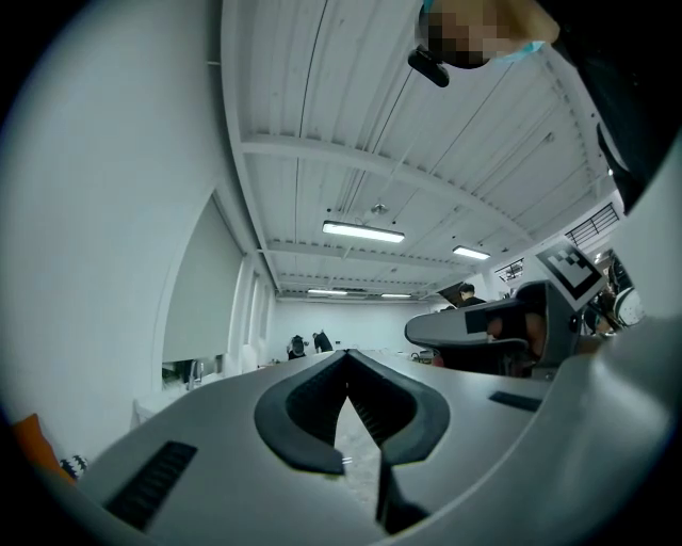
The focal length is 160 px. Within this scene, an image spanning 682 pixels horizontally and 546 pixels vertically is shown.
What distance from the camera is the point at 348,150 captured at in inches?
51.64

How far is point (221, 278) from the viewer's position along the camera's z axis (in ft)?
5.70

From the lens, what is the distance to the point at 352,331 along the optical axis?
4.40m

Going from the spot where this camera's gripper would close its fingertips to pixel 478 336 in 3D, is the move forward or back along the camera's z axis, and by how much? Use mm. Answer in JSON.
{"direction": "back", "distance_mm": 22}

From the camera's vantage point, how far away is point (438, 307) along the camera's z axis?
4743 millimetres

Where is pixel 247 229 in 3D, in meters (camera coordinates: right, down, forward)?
(-1.362, -0.542, 2.083)

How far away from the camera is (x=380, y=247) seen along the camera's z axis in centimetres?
310.5

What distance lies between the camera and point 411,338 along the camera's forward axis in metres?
0.13

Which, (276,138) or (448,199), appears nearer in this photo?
(276,138)

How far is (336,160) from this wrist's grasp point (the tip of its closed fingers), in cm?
157.6

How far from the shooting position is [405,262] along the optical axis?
3338 millimetres

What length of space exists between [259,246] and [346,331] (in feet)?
10.56

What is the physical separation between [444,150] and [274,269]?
12.046 feet

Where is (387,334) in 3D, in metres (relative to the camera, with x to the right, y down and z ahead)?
(1.359, 2.013, 4.467)

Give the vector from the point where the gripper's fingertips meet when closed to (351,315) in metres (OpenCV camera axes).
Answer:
(0.262, 1.355, 4.446)

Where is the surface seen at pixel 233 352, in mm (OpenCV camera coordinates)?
(-1583, 1253, 1911)

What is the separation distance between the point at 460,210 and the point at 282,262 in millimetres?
3638

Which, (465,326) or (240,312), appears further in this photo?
(240,312)

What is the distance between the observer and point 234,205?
1.55 meters

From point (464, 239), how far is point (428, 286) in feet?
7.27

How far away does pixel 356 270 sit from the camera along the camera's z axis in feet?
12.93

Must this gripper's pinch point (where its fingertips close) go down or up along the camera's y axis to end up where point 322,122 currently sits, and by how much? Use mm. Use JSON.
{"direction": "up", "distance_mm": 1334}

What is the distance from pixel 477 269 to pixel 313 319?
15.896 ft

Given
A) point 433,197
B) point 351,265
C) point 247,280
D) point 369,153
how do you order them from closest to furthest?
point 369,153
point 433,197
point 247,280
point 351,265

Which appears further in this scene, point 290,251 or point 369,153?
point 290,251

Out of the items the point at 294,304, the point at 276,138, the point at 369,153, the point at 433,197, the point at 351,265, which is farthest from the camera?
the point at 294,304

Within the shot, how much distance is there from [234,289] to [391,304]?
4204mm
